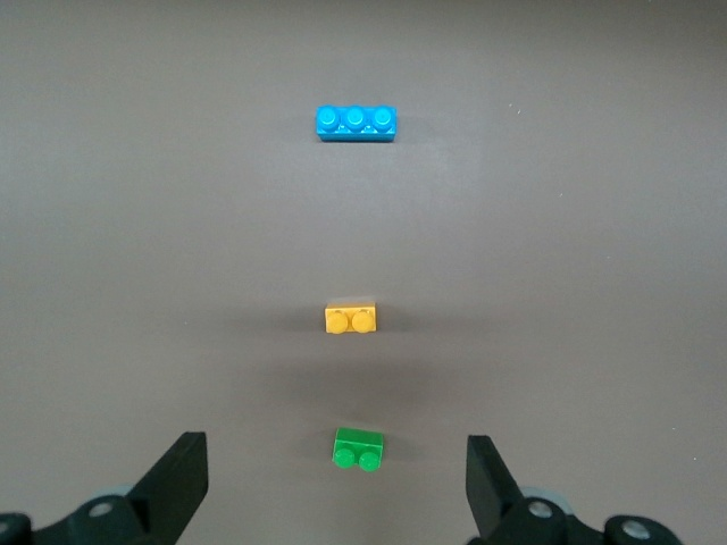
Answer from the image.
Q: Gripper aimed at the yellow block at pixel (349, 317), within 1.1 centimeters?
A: no
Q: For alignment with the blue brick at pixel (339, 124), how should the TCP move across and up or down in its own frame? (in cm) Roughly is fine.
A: left 2 centimeters and up 21 centimeters
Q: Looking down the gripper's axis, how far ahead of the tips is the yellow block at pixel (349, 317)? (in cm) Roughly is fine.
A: roughly 38 centimeters
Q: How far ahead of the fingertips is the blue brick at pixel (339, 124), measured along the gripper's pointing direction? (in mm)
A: roughly 367 millimeters
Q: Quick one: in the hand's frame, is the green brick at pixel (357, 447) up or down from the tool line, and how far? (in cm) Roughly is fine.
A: down 19 centimeters
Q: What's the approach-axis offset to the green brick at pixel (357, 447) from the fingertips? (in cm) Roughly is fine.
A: roughly 38 centimeters
